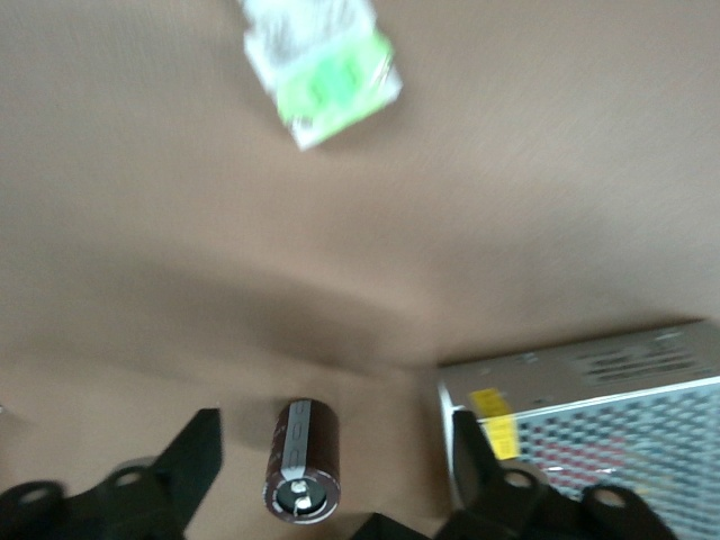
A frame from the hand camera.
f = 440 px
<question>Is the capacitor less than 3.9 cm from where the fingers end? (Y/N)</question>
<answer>Y</answer>
